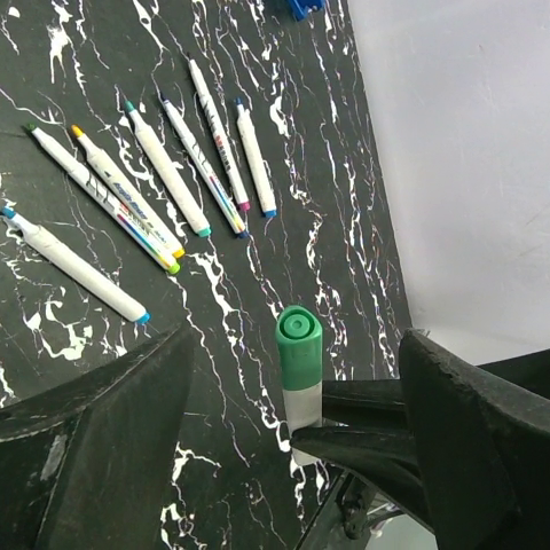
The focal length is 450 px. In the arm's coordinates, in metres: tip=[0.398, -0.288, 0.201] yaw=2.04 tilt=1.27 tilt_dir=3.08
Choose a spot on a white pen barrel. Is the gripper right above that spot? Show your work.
White pen barrel: at (69, 262)
Where the gripper would land: (15, 327)
Gap right in the image: about 0.024 m
Gap up in the image: about 0.038 m
Image right, in the arm's axes = (cos(yaw), sin(yaw)) = (cos(2.04), sin(2.04)) = (-0.452, 0.892)
Image up, in the arm's axes = (-sin(yaw), cos(yaw)) = (-0.892, -0.452)
Move = gap right * image right + gap up * image up = 0.024 * (-0.452, 0.892) + 0.038 * (-0.892, -0.452) = (-0.045, 0.004) m
Target = tip + move = (0.398, -0.288) + (-0.045, 0.004) = (0.353, -0.284) m
Length of the move = sqrt((-0.045)^2 + 0.004^2) = 0.045 m
Lined up (within 0.02 m)? 0.045 >= 0.02, so no
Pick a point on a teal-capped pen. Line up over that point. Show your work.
Teal-capped pen: at (298, 327)
Where the gripper would land: (15, 327)
Gap right in the image: about -0.028 m (as if seen from straight overhead; perspective puts the point's pixel right of the landing spot)
Gap up in the image: about 0.003 m
Image right, in the arm's axes = (cos(yaw), sin(yaw)) = (cos(2.04), sin(2.04)) = (-0.452, 0.892)
Image up, in the arm's axes = (-sin(yaw), cos(yaw)) = (-0.892, -0.452)
Move = gap right * image right + gap up * image up = -0.028 * (-0.452, 0.892) + 0.003 * (-0.892, -0.452) = (0.010, -0.026) m
Target = tip + move = (0.398, -0.288) + (0.010, -0.026) = (0.408, -0.314) m
Length of the move = sqrt(0.010^2 + (-0.026)^2) = 0.028 m
Lined up to begin with (within 0.02 m)? 0.028 >= 0.02, so no
